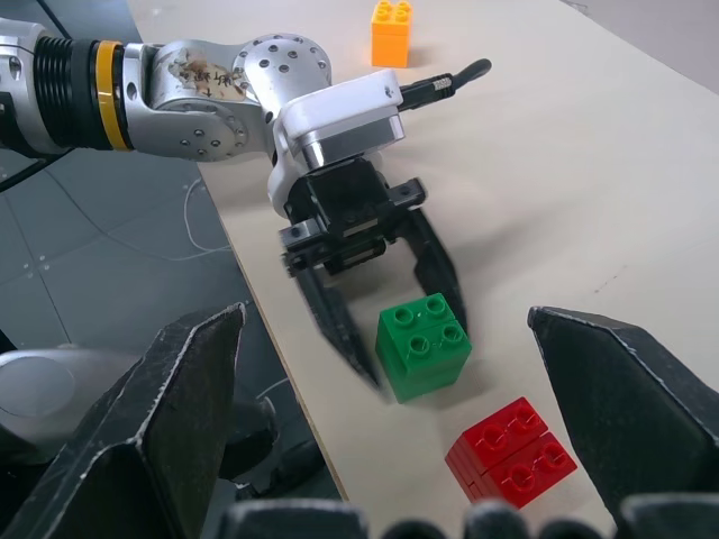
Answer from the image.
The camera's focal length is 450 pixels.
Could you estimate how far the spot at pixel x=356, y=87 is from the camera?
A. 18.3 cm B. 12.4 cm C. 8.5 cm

A

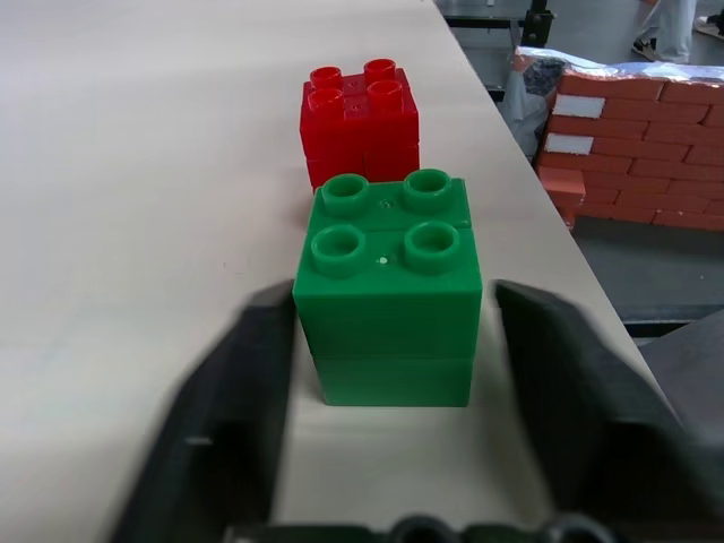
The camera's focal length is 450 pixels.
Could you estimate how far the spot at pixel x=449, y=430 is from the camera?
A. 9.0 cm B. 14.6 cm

A

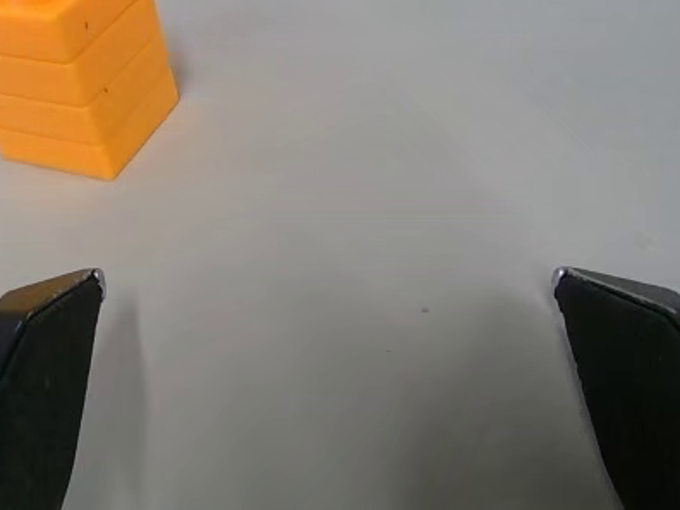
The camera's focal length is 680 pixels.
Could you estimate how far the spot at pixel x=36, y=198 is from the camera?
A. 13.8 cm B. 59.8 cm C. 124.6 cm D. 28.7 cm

A

